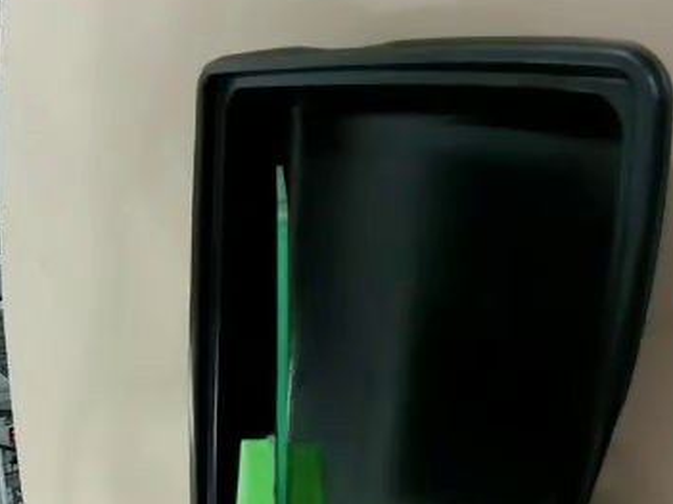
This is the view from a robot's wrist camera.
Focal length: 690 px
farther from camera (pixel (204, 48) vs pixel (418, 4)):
pixel (204, 48)
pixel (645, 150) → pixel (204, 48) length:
0.188m
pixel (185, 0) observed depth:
0.262m
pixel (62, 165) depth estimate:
0.379m
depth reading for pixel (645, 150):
0.107m
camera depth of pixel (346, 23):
0.196m
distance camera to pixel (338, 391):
0.210m
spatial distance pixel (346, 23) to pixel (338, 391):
0.111m
